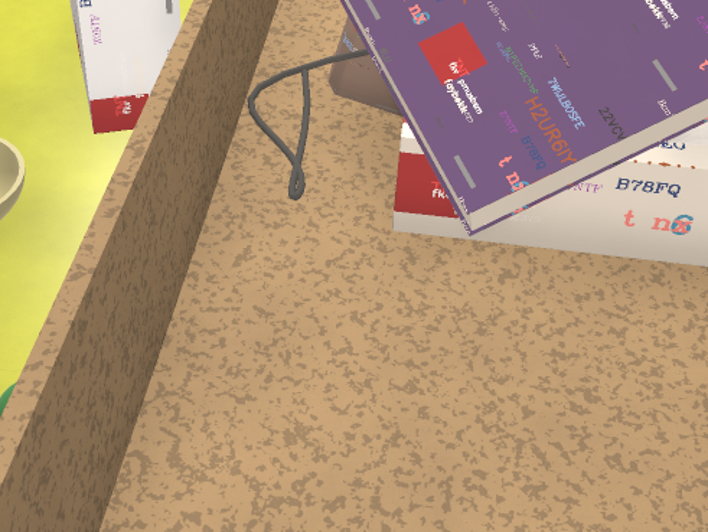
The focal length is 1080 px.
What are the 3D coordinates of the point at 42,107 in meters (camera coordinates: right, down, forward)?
(-0.198, -0.101, 0.677)

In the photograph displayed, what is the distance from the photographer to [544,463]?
490 mm

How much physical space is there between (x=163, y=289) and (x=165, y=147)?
0.073 metres

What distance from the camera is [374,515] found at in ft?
1.525

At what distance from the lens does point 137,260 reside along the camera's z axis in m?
0.460

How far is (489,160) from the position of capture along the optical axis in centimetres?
46.3

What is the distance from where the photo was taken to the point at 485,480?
0.482 m

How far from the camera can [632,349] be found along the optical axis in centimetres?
54.5

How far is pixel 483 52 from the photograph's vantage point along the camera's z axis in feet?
1.576

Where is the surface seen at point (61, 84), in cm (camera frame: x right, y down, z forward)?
(-19.2, -11.9, 69.7)

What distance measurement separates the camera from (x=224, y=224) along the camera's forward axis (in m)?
0.599

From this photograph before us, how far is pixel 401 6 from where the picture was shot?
0.494 m

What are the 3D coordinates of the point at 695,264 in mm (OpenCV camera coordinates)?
(186, -1, 594)
